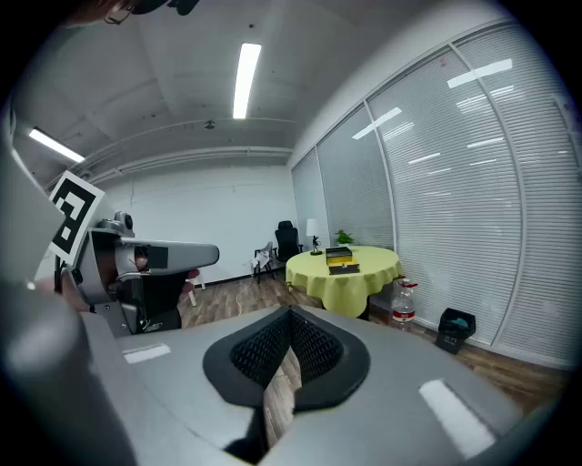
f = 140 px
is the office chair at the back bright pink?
no, the office chair is black.
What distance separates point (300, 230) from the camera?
Seen from the camera, point (300, 230) lies at a depth of 3.17 m.
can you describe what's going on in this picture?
it's a wide fisheye view of an indoor room with a wood-look floor, white walls and big glass panels with blinds. a round table with a yellow-green cloth stands toward the back, holding a lamp, a plant and some stacked items, with a black office chair nearby. dark gripper fingers fill the bottom middle, and another gripper-like device with a black and white marker is on the left.
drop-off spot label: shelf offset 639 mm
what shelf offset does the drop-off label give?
639 mm
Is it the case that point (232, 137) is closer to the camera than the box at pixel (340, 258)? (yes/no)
no
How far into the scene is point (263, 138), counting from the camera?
Relative to the camera, point (263, 138) sits at a depth of 2.89 m.
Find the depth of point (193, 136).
Point (193, 136) appears at a camera distance of 2.24 m.
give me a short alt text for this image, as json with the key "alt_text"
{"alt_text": "fisheye view past dark gripper fingers into a room with a cloth-covered round table and glass walls with blinds"}
